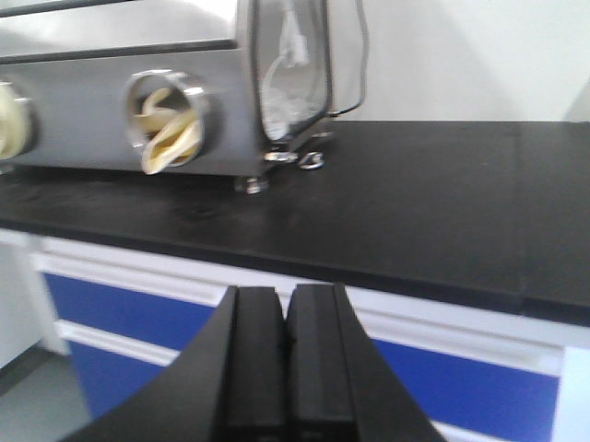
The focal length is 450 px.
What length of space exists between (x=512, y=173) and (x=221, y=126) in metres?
0.446

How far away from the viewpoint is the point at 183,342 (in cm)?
68.6

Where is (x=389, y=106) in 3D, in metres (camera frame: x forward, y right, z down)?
(1.127, 0.256, -0.232)

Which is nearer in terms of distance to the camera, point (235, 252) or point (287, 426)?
point (287, 426)

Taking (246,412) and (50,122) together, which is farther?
(50,122)

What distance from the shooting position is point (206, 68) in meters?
0.669

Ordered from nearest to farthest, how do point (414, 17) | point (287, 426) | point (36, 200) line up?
point (287, 426), point (36, 200), point (414, 17)

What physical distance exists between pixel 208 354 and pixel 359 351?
0.098ft

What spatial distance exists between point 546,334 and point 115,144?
0.689 m

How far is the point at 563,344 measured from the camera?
0.419 metres

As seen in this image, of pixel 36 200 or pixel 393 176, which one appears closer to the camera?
pixel 393 176

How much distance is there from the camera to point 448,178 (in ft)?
2.301

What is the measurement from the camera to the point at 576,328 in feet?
1.330

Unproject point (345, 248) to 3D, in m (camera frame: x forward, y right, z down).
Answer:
(0.535, 0.070, 0.057)

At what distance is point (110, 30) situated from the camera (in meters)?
0.699

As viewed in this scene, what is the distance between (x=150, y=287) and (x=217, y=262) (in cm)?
16.7

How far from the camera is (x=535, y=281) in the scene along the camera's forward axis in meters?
0.436

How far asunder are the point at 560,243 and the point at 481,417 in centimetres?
20.7

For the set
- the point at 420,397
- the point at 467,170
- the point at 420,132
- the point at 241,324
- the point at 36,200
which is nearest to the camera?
the point at 241,324

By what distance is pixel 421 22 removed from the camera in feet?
3.383

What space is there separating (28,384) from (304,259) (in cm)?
139.2

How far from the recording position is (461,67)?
1033 millimetres

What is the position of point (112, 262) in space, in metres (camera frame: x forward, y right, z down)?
(0.693, -0.263, 0.096)
